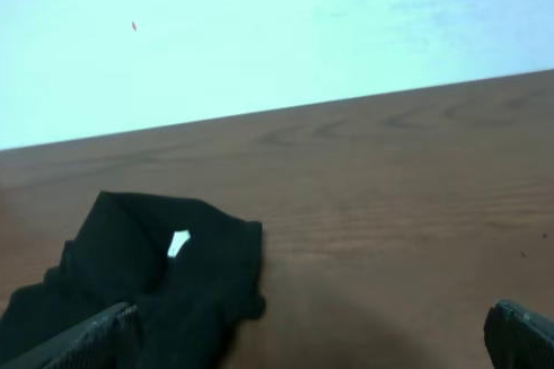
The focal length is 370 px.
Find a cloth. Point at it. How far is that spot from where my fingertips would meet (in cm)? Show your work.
Where the fingertips would meet: at (311, 320), depth: about 9.5 cm
Cloth: at (193, 292), depth: about 30.7 cm
Forward = object depth - fingertip depth = 30.7 - 9.5 = 21.2 cm
Right of the fingertips: about -10.1 cm
Down from the fingertips: about 5.2 cm
Distance = sqrt(forward^2 + right^2 + down^2) = sqrt(21.2^2 + (-10.1)^2 + 5.2^2) = 24.1 cm
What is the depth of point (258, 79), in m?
0.618
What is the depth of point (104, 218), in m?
0.342
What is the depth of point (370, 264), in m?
0.364
